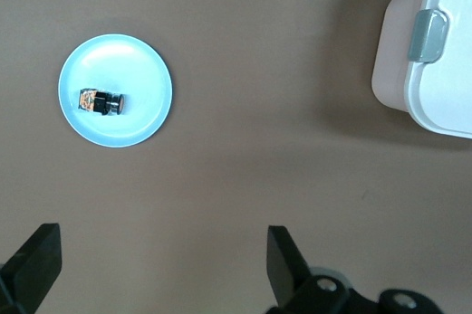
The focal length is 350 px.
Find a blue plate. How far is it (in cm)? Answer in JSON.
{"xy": [117, 63], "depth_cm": 58.5}
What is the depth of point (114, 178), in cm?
61.5
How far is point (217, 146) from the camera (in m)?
0.61
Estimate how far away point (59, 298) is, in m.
0.64
